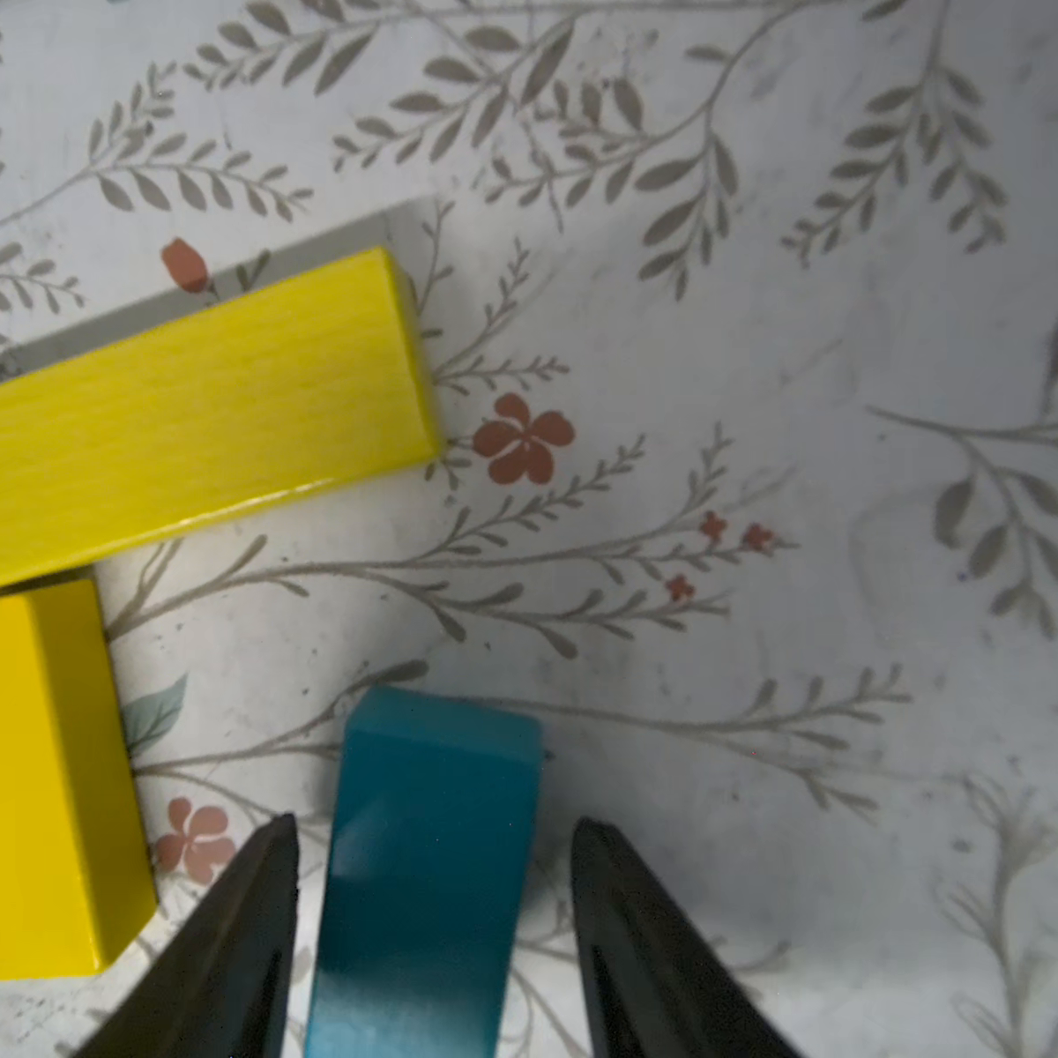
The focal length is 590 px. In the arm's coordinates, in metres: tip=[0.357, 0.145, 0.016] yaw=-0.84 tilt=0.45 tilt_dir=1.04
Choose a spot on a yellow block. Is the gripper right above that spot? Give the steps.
Yellow block: at (0, 670)
Spot straight below the gripper: (445, 857)
Error right in the image ≈ -0.072 m
Error up in the image ≈ 0.027 m
Image right, in the arm's axes = (cos(yaw), sin(yaw)) = (cos(-0.84), sin(-0.84)) = (0.667, -0.745)
Image up, in the arm's axes = (-sin(yaw), cos(yaw)) = (0.745, 0.667)
Move = error right × image right + error up × image up = -0.072 × (0.667, -0.745) + 0.027 × (0.745, 0.667) = (-0.028, 0.072) m
Target = tip + move = (0.357, 0.145) + (-0.028, 0.072) = (0.329, 0.217) m
Length of the move = √((-0.028)² + 0.072²) = 0.077 m
Lined up (within 0.02 m)? 0.077 ≥ 0.02, so no
